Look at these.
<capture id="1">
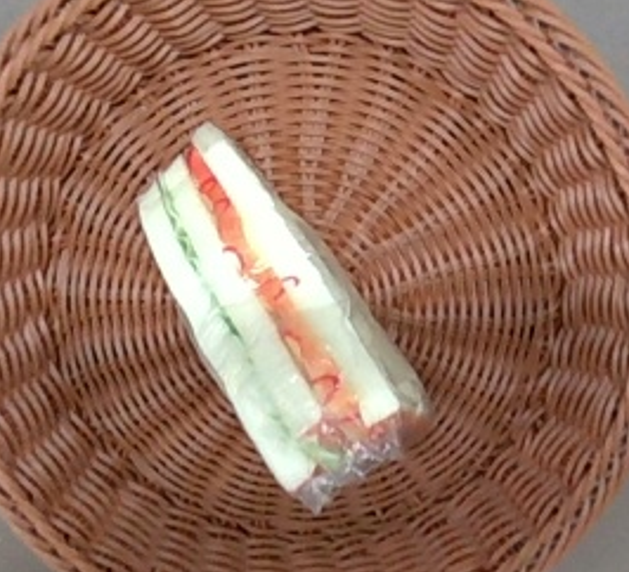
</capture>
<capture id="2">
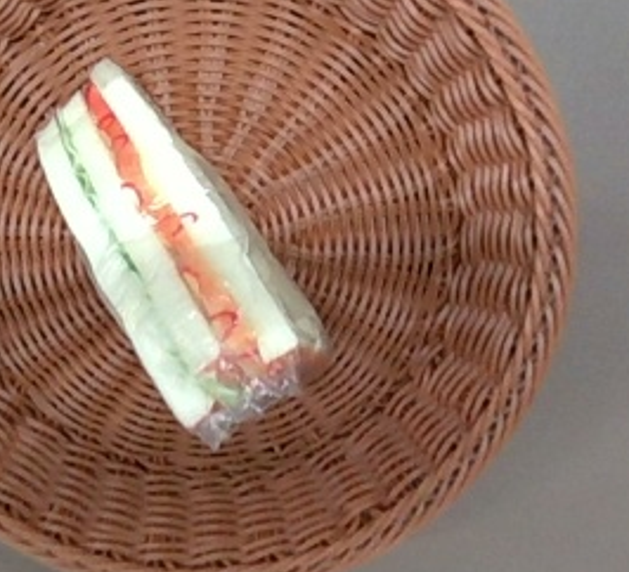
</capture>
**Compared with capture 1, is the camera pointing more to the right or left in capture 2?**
Right

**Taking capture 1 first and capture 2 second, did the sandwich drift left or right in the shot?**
Left

